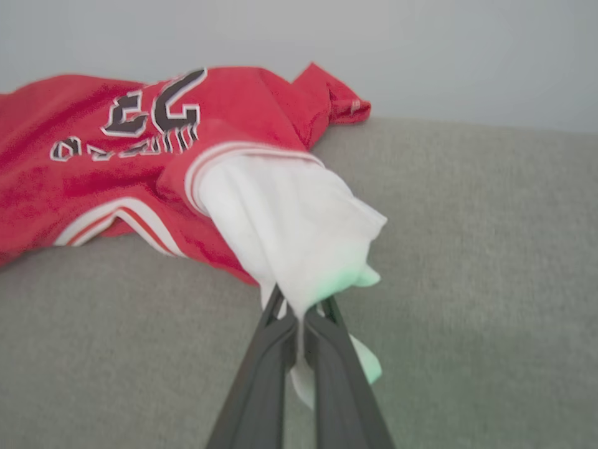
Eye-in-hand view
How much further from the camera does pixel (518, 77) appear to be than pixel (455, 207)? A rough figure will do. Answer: 131 mm
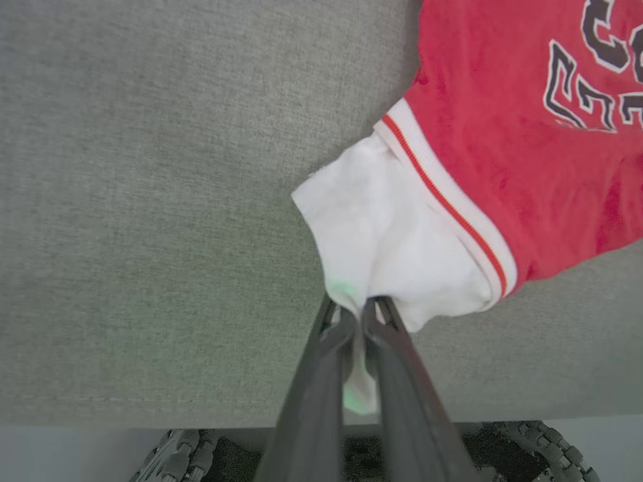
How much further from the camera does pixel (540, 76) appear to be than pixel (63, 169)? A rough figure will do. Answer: 26 mm
